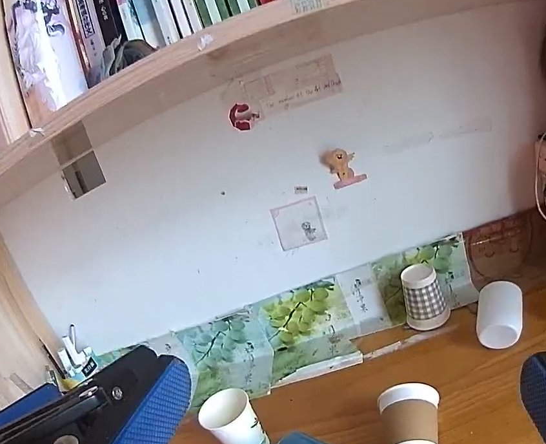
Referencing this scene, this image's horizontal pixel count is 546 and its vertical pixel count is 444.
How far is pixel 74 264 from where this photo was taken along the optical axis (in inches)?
25.67

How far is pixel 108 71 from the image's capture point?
0.305 meters

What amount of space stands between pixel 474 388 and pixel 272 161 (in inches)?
16.21

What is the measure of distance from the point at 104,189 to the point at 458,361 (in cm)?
58.6

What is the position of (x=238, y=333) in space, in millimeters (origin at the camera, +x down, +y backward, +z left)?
(188, -666, 63)

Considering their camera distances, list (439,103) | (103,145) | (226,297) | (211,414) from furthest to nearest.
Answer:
1. (226,297)
2. (103,145)
3. (439,103)
4. (211,414)

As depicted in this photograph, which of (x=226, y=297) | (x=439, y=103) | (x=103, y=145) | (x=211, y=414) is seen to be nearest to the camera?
(x=211, y=414)

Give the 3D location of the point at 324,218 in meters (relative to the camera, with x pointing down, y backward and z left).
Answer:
(-0.006, -0.594, -0.077)

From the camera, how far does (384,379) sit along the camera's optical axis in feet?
1.642

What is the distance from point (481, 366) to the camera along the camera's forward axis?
0.438 m

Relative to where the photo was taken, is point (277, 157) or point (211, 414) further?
point (277, 157)

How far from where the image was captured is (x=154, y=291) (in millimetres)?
656

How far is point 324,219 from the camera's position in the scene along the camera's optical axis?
59.4 centimetres

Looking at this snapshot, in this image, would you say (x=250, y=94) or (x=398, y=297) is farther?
(x=398, y=297)

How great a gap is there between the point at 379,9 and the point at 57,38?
29.1 cm

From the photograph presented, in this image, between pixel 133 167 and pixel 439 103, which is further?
pixel 133 167

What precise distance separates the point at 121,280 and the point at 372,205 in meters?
0.437

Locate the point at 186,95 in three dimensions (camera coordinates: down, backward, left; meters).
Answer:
(-0.165, -0.506, 0.120)

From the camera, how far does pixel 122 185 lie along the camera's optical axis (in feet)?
1.973

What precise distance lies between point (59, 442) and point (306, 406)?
499 mm

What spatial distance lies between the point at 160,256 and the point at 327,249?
271mm

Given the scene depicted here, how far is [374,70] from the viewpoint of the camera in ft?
1.704

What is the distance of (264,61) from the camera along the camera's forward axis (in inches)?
19.71
